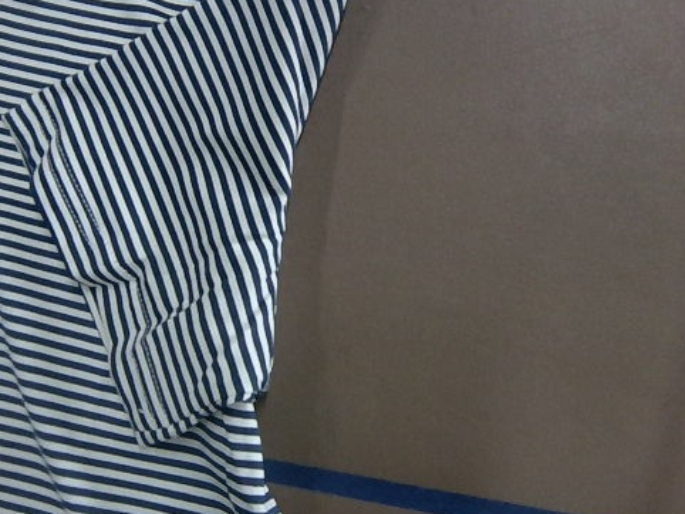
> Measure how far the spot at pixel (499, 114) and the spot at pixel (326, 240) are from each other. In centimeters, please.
9.0
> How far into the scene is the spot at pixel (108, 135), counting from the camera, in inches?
11.5
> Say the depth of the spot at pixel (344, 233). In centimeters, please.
28.0
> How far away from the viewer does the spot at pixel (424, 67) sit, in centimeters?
28.0
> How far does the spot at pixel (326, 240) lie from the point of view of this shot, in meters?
0.281
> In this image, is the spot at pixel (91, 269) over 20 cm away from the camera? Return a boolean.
true
